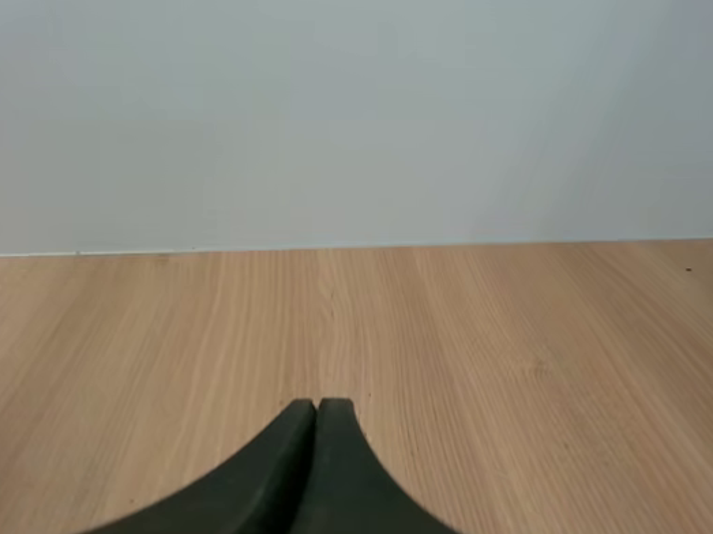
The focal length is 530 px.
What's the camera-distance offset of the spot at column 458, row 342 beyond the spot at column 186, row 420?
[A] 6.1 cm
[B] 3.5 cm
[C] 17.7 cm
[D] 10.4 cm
A
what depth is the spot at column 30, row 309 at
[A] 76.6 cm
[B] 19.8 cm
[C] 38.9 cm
C
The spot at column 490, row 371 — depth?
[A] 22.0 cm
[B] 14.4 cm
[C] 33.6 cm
C
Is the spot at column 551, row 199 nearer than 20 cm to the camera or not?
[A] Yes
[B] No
B
